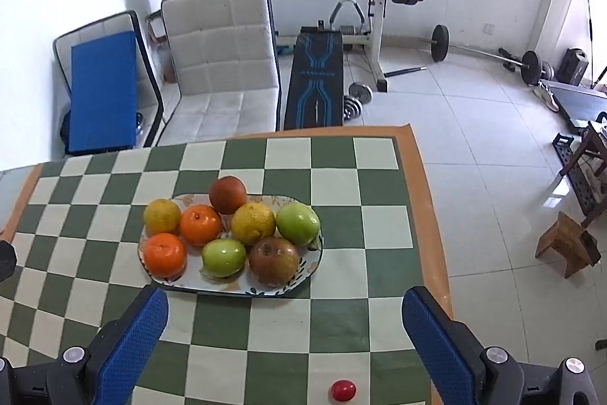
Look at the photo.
<question>What gripper opening do I need for the dark red apple near <275, 262>, in centimeters? No need to be exact.</question>
<answer>around 6 cm</answer>
<question>Camera-wise, the green-and-cream checkered table near <234, 365> or the oval patterned plate near <316, 253>, which is closer?</question>
<answer>the green-and-cream checkered table</answer>
